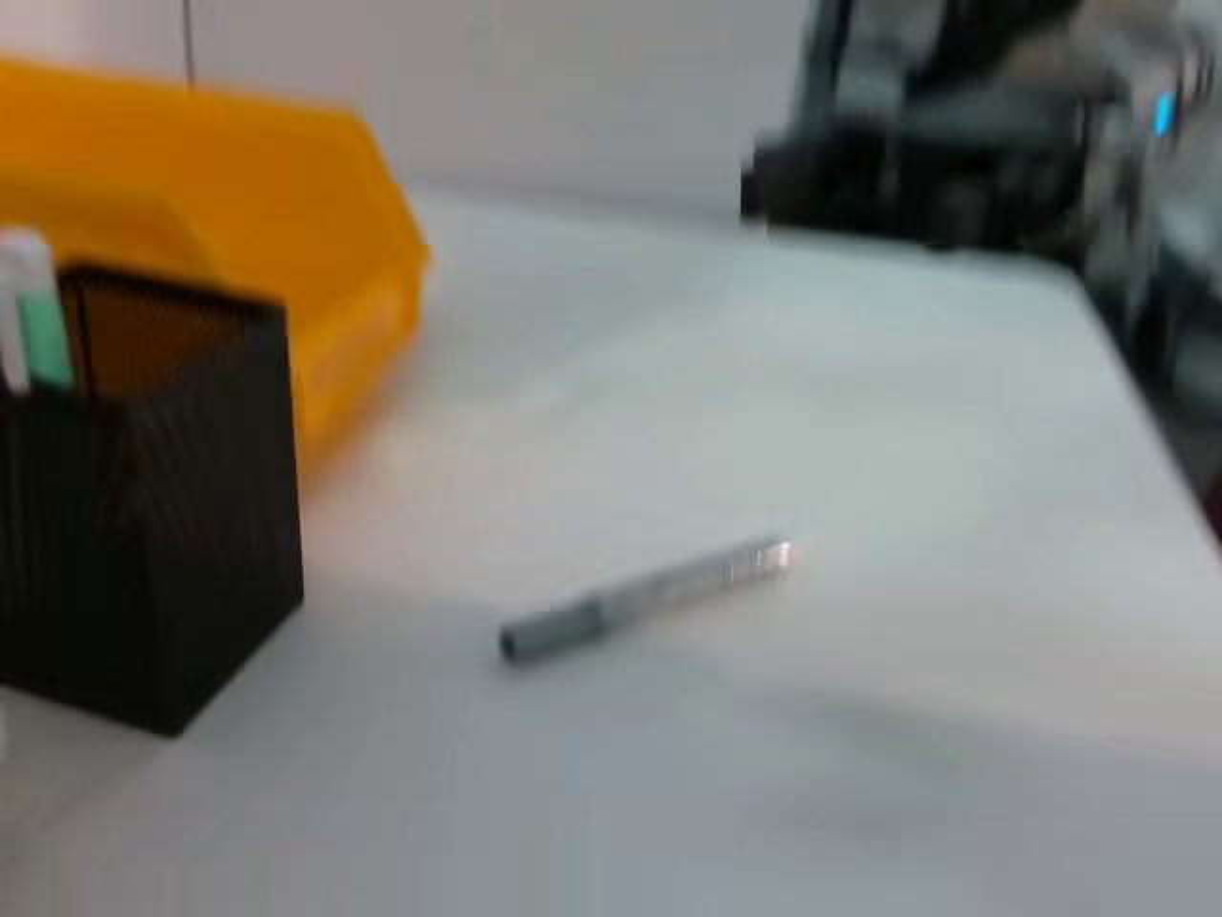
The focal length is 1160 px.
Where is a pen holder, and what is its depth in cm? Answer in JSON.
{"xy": [144, 497], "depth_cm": 28.5}
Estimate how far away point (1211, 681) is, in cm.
40.4
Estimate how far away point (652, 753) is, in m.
0.345
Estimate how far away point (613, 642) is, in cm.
39.0
